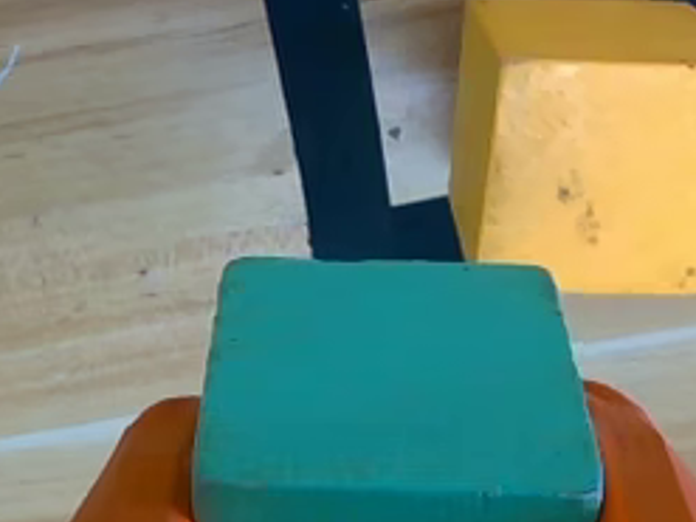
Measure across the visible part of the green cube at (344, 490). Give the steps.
True size ≈ 4.0 cm
Edge pixels: (192, 486), (600, 497)
Size in pixels = √((600 − 192)² + (497 − 486)²) = 408 px
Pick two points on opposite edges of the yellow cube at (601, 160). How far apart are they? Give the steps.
True size ≈ 5.1 cm
Edge pixels: (593, 291), (612, 0)
Size in pixels = √((612 − 593)² + (291 − 0)²) = 292 px
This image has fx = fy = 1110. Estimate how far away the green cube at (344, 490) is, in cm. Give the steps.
Depth = focal length × true size / size in pixels = 1110 × 4.0 / 408 = 10.9 cm
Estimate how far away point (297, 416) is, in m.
0.12
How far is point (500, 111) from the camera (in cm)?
17.0
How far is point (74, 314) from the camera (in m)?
0.28
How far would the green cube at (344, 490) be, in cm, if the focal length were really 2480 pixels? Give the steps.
Depth = focal length × true size / size in pixels = 2480 × 4.0 / 408 = 24.3 cm
